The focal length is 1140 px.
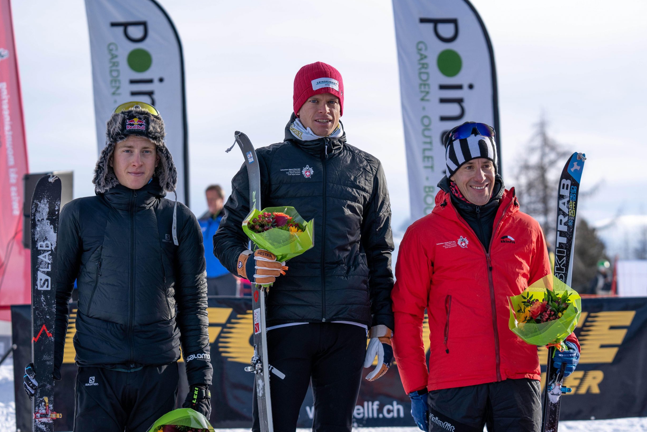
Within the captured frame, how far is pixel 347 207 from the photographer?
5.06m

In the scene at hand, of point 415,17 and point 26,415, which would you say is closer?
point 26,415

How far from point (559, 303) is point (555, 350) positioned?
717mm

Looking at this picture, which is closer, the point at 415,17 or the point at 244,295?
the point at 415,17

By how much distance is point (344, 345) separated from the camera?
16.0ft

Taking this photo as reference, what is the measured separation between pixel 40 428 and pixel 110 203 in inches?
39.8

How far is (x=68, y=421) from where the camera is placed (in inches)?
361

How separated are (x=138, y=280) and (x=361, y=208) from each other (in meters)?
1.11

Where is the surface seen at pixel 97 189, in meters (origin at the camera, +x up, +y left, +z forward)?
(0.12, 0.98, 4.94)

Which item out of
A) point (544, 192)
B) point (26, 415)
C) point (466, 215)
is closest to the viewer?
point (466, 215)

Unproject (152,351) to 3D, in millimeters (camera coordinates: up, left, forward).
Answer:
(-553, 697, 4639)

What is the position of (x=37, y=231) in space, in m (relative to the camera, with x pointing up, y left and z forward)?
(-0.07, 1.24, 4.94)

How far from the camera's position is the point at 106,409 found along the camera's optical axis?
452 centimetres

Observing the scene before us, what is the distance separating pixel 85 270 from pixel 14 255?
38.8 feet

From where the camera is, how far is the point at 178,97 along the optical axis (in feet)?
43.8

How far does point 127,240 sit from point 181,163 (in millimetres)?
8447

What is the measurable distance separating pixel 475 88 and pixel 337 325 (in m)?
8.25

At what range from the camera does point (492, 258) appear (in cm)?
505

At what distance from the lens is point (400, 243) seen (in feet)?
17.5

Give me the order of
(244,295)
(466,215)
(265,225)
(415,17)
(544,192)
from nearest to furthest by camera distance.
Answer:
1. (265,225)
2. (466,215)
3. (415,17)
4. (244,295)
5. (544,192)

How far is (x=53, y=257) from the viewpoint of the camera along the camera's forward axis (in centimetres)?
479

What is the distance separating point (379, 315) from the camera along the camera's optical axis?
520cm
